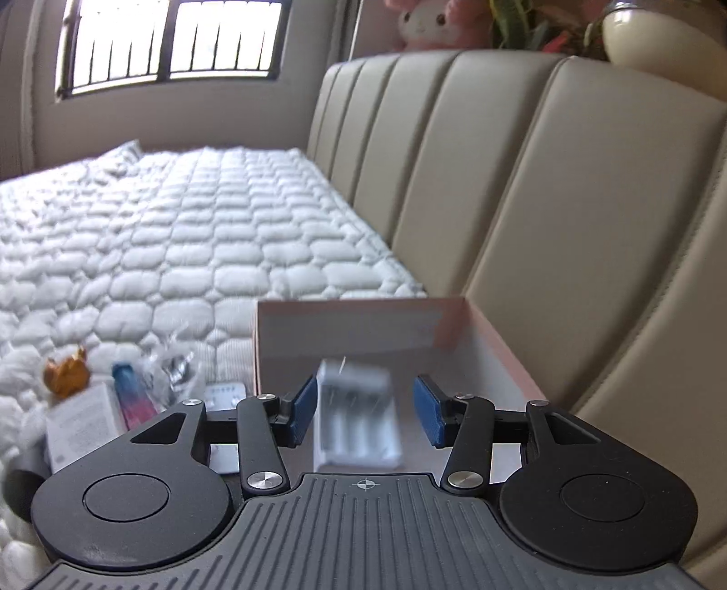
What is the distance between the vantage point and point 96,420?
174 mm

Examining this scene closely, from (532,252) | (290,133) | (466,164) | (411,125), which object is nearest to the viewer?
(532,252)

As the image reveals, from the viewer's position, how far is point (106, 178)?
0.639 metres

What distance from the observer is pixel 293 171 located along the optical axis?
849 mm

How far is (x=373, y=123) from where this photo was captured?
59.4cm

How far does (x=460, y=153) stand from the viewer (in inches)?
14.61

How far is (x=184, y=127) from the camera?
1538mm

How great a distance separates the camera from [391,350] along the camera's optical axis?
333 millimetres

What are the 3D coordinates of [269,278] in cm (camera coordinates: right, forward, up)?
(-12.0, 42.4, 2.6)

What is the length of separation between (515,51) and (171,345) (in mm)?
504

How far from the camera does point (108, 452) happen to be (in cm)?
5.5

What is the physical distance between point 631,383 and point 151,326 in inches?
17.18

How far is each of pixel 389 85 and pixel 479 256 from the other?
40.3 centimetres

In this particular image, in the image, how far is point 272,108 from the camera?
166.3cm

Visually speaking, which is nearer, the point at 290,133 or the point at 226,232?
the point at 226,232

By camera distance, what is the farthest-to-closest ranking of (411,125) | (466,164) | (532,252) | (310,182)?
1. (310,182)
2. (411,125)
3. (466,164)
4. (532,252)

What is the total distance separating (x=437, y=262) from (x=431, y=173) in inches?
4.80

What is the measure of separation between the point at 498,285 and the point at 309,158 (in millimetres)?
869

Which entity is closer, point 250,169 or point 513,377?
point 513,377

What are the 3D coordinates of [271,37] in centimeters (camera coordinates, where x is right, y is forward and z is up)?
(-52.6, 145.4, 148.5)

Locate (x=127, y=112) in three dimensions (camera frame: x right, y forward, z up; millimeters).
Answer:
(-1324, 1346, 1051)

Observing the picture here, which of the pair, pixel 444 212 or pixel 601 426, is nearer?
pixel 601 426

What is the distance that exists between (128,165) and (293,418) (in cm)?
100.9
